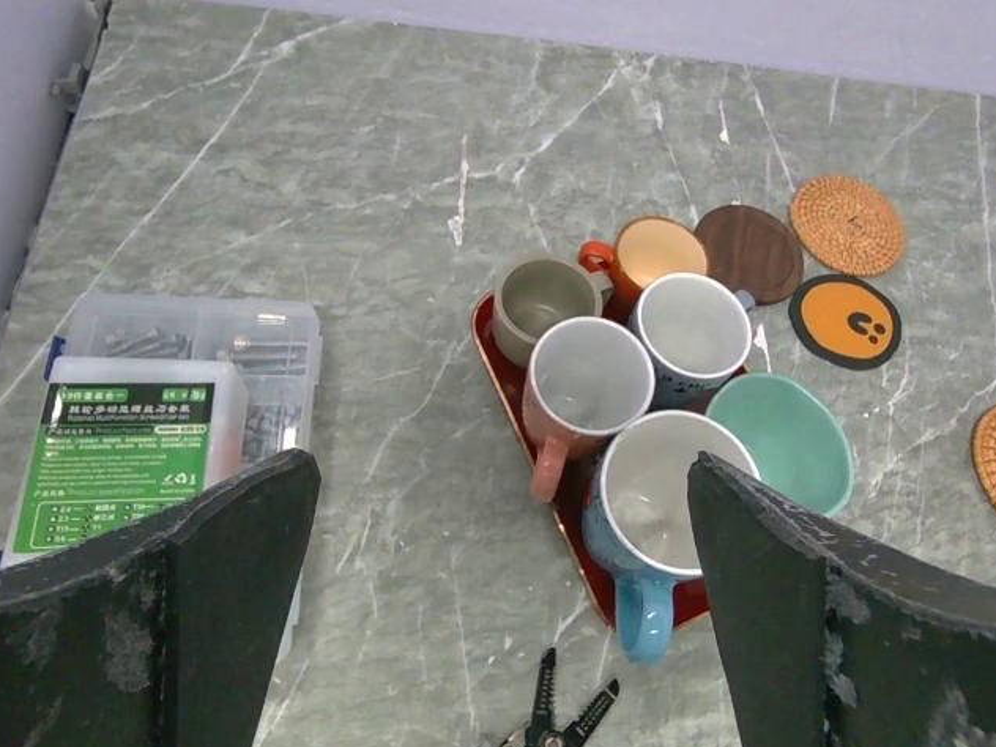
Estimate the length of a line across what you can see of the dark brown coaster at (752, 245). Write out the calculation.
Real size ≈ 8.8 cm
Opposite edges: (702, 219), (798, 283)
Apparent size = √((798 − 702)² + (283 − 219)²) = 115 px
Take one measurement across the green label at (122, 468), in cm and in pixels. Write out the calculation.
Real size ≈ 7.5 cm
Opposite edges: (30, 468), (204, 468)
Apparent size = 204 − 30 = 174 px
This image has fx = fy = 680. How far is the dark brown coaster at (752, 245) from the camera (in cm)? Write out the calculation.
Depth = focal length × real size / apparent size = 680 × 8.8 / 115 = 52.0 cm
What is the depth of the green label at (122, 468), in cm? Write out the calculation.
Depth = focal length × real size / apparent size = 680 × 7.5 / 174 = 29.3 cm
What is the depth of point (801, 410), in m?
0.416
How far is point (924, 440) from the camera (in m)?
0.486
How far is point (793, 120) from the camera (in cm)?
60.0
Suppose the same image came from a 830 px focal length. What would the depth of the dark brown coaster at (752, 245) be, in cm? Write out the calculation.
Depth = focal length × real size / apparent size = 830 × 8.8 / 115 = 63.5 cm
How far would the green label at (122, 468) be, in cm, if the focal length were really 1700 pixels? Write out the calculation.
Depth = focal length × real size / apparent size = 1700 × 7.5 / 174 = 73.3 cm
